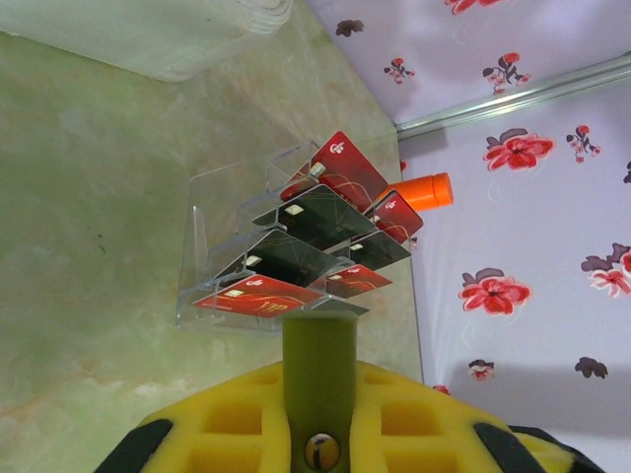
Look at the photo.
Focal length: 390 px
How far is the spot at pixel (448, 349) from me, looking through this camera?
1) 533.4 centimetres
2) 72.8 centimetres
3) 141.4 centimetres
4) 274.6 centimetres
2
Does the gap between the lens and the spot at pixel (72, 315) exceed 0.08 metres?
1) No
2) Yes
2
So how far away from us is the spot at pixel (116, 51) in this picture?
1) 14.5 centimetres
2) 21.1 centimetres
2
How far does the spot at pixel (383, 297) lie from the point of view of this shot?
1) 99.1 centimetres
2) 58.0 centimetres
2
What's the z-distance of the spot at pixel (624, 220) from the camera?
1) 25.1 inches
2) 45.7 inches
1
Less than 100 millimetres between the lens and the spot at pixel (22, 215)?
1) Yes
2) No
2
